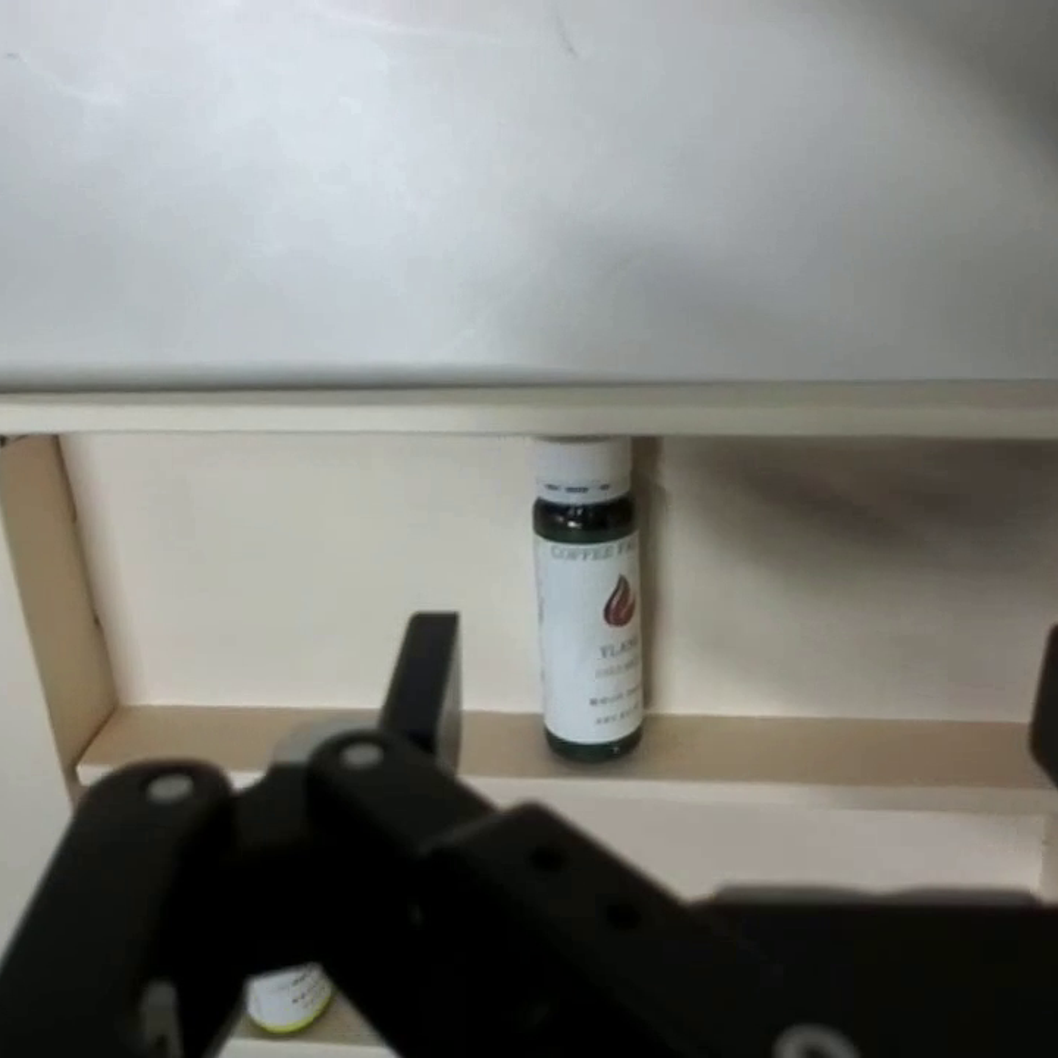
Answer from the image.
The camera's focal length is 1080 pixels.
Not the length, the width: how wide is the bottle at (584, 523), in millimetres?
Approximately 23 mm.
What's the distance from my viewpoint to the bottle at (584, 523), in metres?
Approximately 0.23 m.
